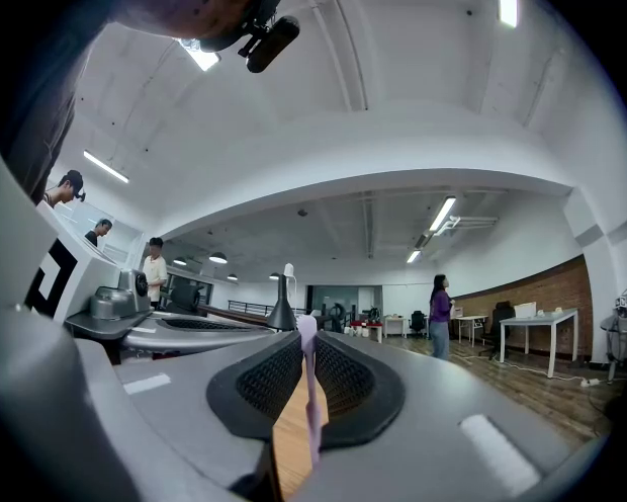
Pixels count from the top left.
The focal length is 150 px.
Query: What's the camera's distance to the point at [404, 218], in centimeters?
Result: Approximately 358.6 cm.
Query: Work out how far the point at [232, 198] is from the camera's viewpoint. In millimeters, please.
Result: Approximately 1700 mm.
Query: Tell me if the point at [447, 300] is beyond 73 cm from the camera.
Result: Yes.
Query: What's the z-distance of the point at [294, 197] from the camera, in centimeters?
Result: Approximately 148.2 cm.
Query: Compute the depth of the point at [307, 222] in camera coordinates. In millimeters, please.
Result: Approximately 4006 mm.
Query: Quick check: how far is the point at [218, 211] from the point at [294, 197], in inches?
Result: Approximately 40.9 in.
